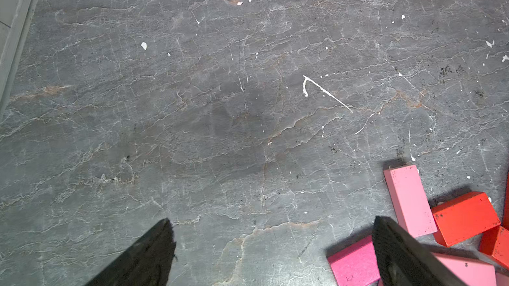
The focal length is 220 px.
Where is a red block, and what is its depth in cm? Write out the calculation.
Location: (465, 216)
Opposite edges: (437, 228), (492, 205)
Size in pixels = sqrt((492 - 437)^2 + (228 - 205)^2) = 60 px
Actual size: about 5.9 cm
Depth = focal length * actual size / size in pixels = 220 * 5.9 / 60 = 21.6 cm
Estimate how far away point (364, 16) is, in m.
0.278
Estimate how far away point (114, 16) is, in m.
0.277
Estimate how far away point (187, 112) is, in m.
0.245
